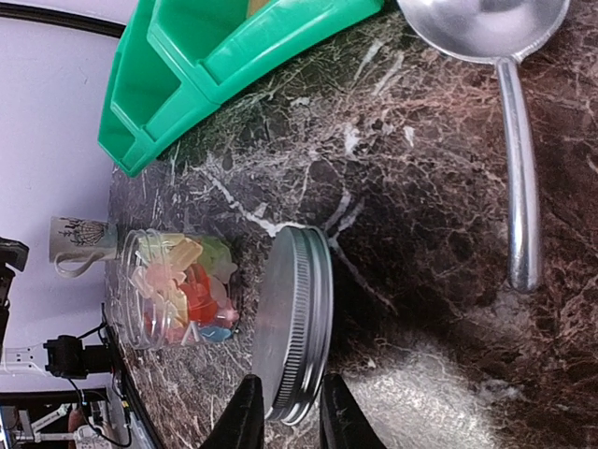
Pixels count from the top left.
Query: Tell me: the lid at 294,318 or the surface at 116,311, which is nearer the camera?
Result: That's the lid at 294,318.
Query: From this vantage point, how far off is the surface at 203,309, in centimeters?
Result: 18.7 centimeters.
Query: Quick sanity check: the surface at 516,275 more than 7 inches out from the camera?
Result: No.
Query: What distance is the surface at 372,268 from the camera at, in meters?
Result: Depth: 0.130 meters.
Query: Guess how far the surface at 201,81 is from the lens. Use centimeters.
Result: The camera is 17.5 centimeters from the surface at 201,81.
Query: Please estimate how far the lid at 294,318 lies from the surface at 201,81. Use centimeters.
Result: It comes to 15.2 centimeters.
